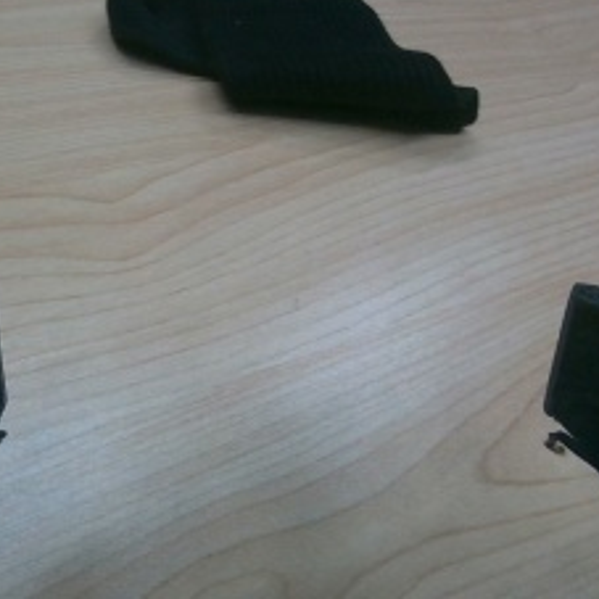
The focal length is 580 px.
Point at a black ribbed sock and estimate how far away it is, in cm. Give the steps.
Pixel: (278, 35)
Edge pixels: (108, 20), (436, 59)
Size in pixels = sqrt((436 - 108)^2 + (59 - 20)^2) = 330 px
Actual size: about 13.1 cm
Distance = focal length * actual size / size in pixels = 580 * 13.1 / 330 = 23.0 cm
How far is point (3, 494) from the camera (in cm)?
12.1
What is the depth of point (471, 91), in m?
0.21
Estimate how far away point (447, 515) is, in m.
0.13
